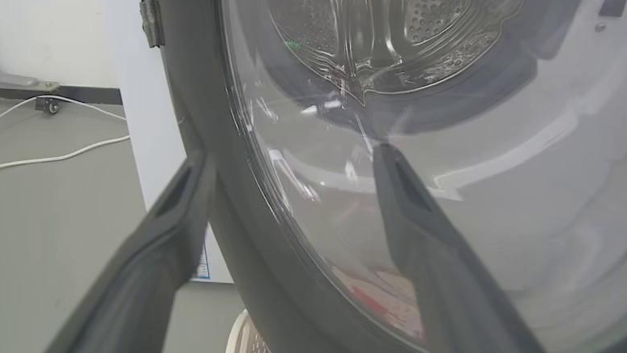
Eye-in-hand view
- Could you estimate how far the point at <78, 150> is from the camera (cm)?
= 94.0
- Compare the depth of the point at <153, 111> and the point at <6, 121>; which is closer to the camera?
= point at <153, 111>
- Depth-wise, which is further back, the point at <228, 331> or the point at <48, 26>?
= point at <48, 26>
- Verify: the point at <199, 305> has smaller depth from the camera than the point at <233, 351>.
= no
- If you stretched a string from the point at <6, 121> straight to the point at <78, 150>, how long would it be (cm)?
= 28.3
